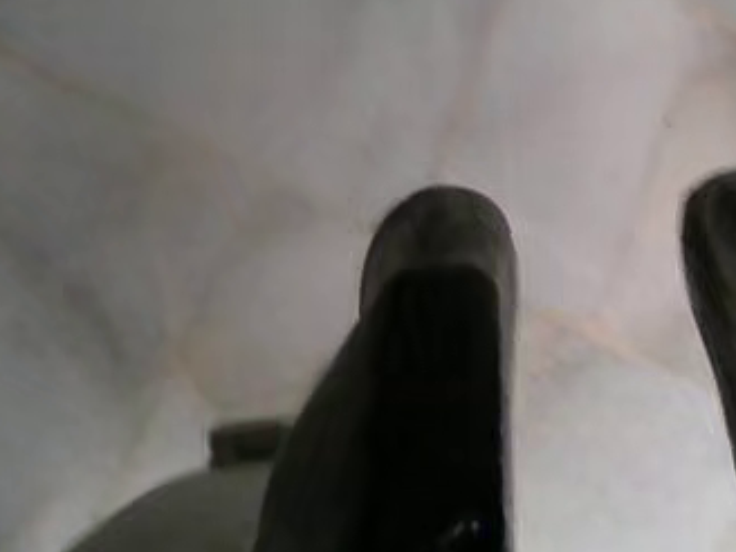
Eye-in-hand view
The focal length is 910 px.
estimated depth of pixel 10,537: 0.685 m
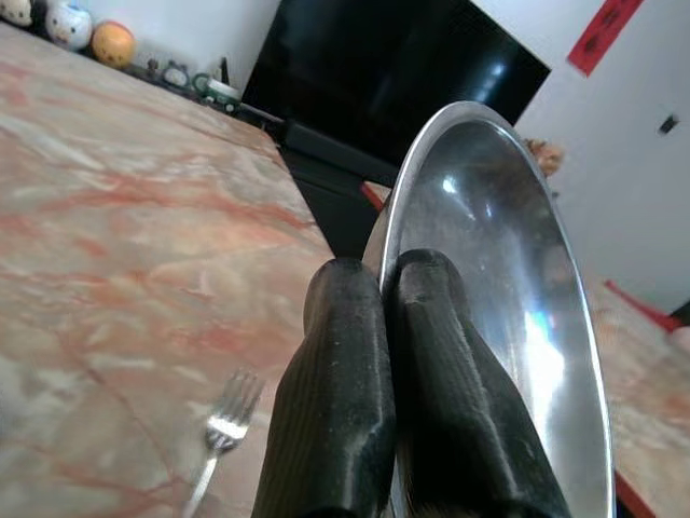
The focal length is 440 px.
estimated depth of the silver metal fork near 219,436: 0.263 m
